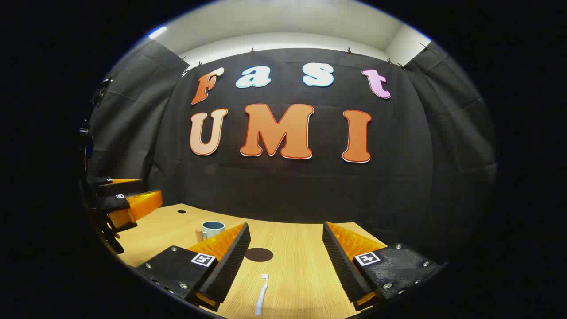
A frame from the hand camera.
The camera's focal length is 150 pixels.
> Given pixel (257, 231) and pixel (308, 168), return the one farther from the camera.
pixel (308, 168)
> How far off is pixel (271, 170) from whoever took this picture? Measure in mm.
656 millimeters
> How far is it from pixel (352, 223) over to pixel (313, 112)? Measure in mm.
651 millimeters
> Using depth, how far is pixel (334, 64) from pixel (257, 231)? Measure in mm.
1073 millimeters
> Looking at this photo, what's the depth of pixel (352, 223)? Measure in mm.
595 millimeters
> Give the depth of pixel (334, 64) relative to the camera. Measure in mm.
618 millimeters
